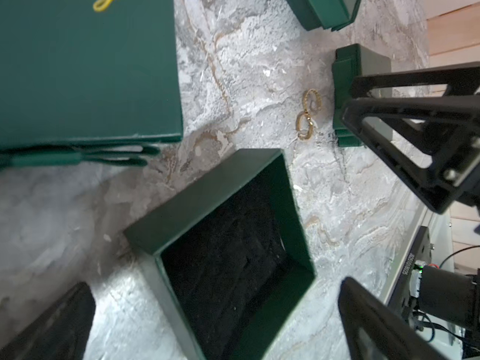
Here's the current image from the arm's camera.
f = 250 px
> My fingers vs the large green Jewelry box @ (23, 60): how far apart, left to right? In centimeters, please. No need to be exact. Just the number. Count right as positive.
-5
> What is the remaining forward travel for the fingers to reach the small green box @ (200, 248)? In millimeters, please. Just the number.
25
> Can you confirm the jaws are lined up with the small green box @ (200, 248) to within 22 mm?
yep
